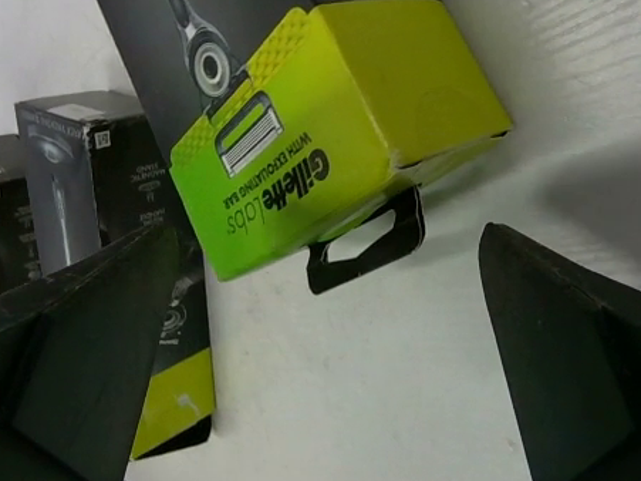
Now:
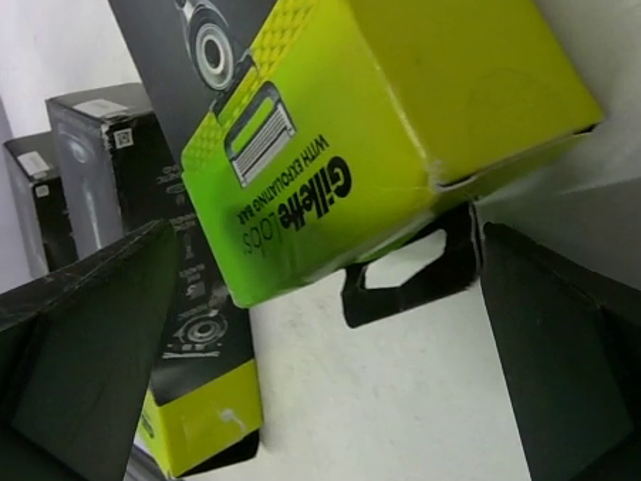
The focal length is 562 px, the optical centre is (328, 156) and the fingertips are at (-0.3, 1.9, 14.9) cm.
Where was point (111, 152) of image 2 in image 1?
[90, 152]
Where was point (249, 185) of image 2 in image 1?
[236, 175]
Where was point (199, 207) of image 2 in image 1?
[185, 196]
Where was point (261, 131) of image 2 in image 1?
[252, 130]
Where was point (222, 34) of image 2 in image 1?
[221, 52]
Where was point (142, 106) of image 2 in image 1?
[119, 111]
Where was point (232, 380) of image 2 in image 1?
[189, 367]
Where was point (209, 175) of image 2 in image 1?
[198, 168]
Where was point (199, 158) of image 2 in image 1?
[189, 154]
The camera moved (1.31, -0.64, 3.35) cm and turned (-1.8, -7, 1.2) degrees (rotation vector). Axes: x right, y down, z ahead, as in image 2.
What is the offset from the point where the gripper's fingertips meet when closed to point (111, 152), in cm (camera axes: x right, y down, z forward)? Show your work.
Match in image 1: (90, 152)
Lens distortion: small
Corrected for the turn = (90, 152) rotated by (1.8, 7, -1.2) degrees = (167, 139)
Shift in x = 167 − 111 = 56 px
Pixels from centre = 167 − 328 = -161 px
Depth = (focal length × move right − pixels from centre × move ahead) / shift = (562 × 1.31 − (-161) × 3.35) / 56 = (736.22 − (-539.35)) / 56 = 1275.57 / 56 = 22.8 cm
Right of the camera = (x − centre x) × depth / focal length = (111 − 328) × 22.8 / 562 = -8.8 cm
Down from the camera = (y − centre y) × depth / focal length = (152 − 156) × 22.8 / 562 = -0.2 cm
From the fingertips = (right, down, depth) − fingertips = (-8.8, -0.2, 22.8) − (-0.3, 1.9, 14.9) = (-8.5, -2.1, 7.9) cm
If I closed now, would that point be between the fingertips? no
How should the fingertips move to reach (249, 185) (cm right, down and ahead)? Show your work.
Match in image 1: (236, 175)
Lens distortion: small
Corrected for the turn = (236, 175) rotated by (1.8, 7, -1.2) degrees = (306, 158)
Shift in x = 306 − 249 = 57 px
Pixels from centre = 306 − 328 = -22 px
Depth = (focal length × move right − pixels from centre × move ahead) / shift = (562 × 1.31 − (-22) × 3.35) / 57 = (736.22 − (-73.7)) / 57 = 809.92 / 57 = 14.2 cm
Right of the camera = (x − centre x) × depth / focal length = (249 − 328) × 14.2 / 562 = -2.0 cm
Down from the camera = (y − centre y) × depth / focal length = (185 − 156) × 14.2 / 562 = 0.7 cm
From the fingertips = (right, down, depth) − fingertips = (-2.0, 0.7, 14.2) − (-0.3, 1.9, 14.9) = (-1.7, -1.2, -0.7) cm
If I closed now, would that point be between the fingertips? maybe
